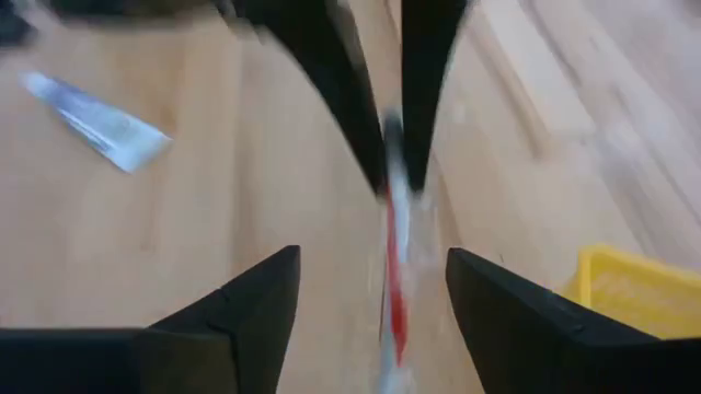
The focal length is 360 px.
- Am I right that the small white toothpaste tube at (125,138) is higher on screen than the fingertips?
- yes
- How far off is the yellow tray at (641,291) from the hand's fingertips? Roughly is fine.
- 5 inches
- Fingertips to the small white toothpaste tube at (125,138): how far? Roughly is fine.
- 9 inches
